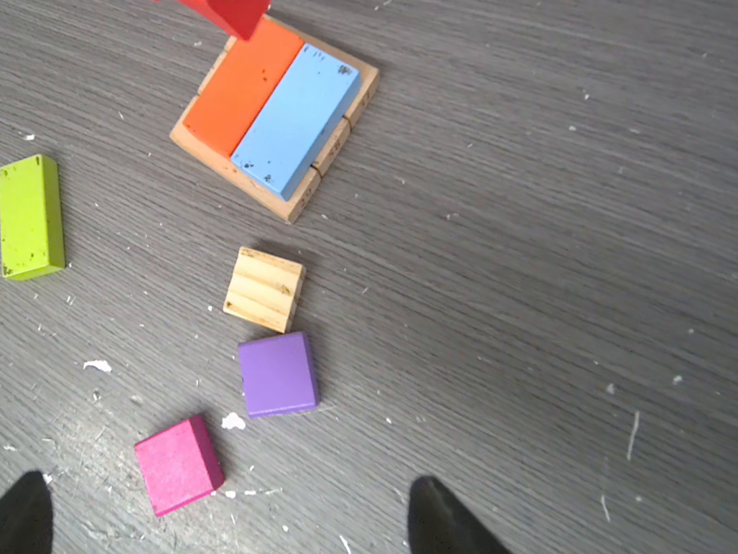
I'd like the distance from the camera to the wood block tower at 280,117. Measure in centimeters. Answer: Roughly 20.4 centimeters from the viewpoint.
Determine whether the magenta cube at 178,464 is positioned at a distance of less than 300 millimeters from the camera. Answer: Yes
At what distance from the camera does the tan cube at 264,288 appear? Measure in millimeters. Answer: About 211 millimeters from the camera.
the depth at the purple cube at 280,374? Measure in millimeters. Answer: That's 206 millimeters.
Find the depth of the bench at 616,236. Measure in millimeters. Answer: Close to 224 millimeters.
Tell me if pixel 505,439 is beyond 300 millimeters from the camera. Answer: No
